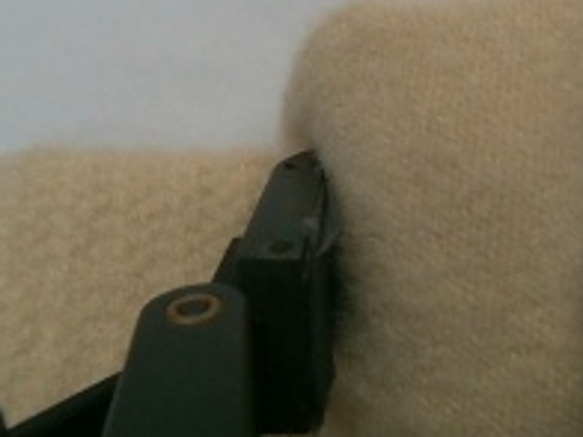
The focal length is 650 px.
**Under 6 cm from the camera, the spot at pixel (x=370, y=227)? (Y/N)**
N

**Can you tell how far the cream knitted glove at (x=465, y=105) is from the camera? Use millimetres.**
~84 mm

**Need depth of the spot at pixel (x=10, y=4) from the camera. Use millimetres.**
~154 mm

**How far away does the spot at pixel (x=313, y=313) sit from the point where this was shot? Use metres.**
~0.076 m

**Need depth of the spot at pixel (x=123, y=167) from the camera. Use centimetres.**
~11.0 cm

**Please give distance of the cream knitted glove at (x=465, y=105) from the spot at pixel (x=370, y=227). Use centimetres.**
~2.1 cm

